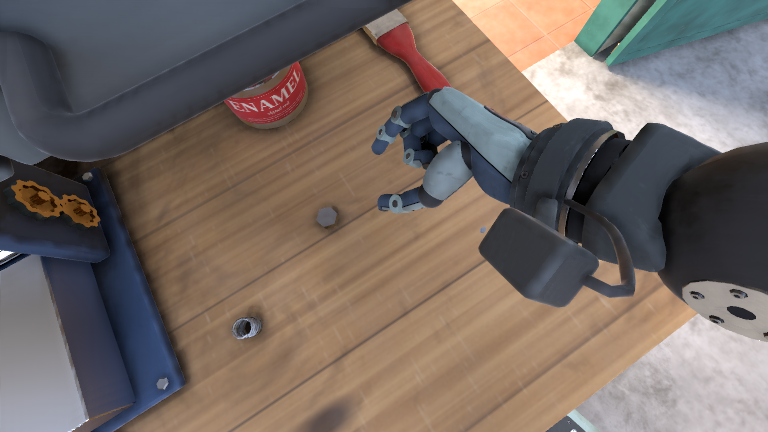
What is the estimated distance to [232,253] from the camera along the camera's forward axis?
335mm

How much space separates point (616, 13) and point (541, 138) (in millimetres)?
1642

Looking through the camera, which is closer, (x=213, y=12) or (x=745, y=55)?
(x=213, y=12)

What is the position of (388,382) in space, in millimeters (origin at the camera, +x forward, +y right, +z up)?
(292, 4, -162)

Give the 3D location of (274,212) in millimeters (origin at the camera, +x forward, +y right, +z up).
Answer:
(346, -126, 4)

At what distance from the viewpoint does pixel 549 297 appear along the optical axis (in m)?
0.078

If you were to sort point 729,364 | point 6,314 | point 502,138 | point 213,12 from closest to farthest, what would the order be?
point 213,12 < point 502,138 < point 6,314 < point 729,364

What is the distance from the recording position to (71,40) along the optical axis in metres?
0.076

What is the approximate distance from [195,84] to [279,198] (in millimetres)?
299

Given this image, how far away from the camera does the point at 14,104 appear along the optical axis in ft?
0.203

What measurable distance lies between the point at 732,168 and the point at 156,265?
44.4cm

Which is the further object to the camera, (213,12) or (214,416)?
(214,416)

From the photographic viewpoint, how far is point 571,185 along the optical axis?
130mm

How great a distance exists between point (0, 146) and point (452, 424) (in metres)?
0.337

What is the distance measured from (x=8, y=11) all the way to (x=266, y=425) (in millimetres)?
331

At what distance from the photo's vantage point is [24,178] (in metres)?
0.281

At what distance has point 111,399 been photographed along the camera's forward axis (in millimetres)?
266

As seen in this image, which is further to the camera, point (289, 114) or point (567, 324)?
point (289, 114)

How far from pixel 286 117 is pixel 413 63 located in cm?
17.3

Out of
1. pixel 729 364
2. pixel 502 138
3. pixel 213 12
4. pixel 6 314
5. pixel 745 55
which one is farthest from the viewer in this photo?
pixel 745 55

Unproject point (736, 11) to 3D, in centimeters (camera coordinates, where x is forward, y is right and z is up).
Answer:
(130.6, 153.2, 88.9)

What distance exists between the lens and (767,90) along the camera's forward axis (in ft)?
4.460

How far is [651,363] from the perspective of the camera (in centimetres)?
107.9
